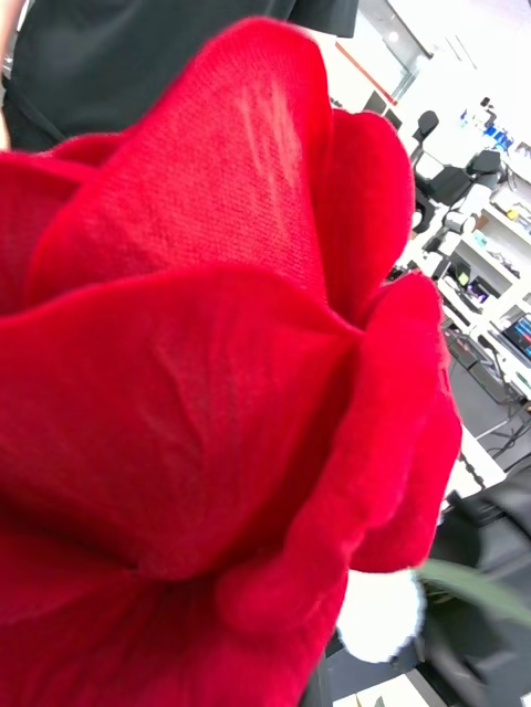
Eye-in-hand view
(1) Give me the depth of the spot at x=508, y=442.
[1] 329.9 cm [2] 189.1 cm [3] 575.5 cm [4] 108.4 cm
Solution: 1
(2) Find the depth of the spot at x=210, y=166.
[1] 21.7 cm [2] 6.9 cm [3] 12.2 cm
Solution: 2
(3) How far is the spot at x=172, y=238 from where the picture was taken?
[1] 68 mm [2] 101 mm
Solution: 1
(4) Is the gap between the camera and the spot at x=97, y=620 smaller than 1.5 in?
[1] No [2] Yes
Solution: 1
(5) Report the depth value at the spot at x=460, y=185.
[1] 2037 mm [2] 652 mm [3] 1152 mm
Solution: 1
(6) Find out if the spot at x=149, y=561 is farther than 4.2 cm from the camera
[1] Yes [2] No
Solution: 1
